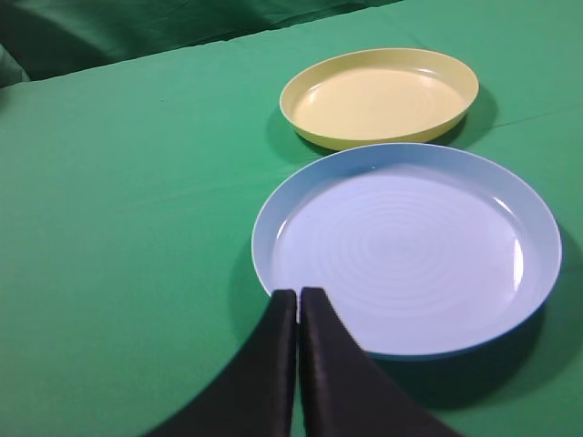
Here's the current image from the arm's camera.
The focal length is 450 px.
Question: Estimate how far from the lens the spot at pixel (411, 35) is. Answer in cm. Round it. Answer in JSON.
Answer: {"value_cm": 60}

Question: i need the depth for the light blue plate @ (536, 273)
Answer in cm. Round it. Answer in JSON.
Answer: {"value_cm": 27}

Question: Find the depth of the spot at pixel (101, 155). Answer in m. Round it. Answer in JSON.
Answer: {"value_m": 0.48}

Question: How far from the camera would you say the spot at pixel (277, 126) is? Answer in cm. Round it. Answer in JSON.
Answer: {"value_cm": 48}

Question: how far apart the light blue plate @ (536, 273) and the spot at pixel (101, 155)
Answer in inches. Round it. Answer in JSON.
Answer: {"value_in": 17}

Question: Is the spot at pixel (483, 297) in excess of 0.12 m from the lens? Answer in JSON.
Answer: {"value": true}

